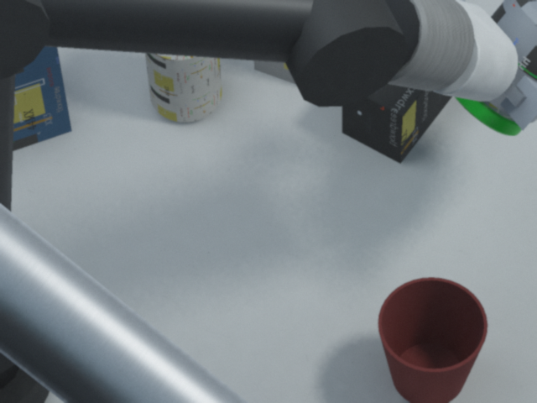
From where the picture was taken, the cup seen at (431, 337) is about 1.81 meters away.
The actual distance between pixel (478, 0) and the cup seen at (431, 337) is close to 0.39 meters.
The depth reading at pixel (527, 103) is 1.65 meters.
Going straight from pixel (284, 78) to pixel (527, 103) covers 0.38 meters.
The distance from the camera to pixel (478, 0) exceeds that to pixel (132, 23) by 0.61 meters.
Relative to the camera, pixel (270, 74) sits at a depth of 1.98 meters.
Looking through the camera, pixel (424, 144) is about 1.94 meters away.
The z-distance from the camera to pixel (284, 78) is 1.98 meters.
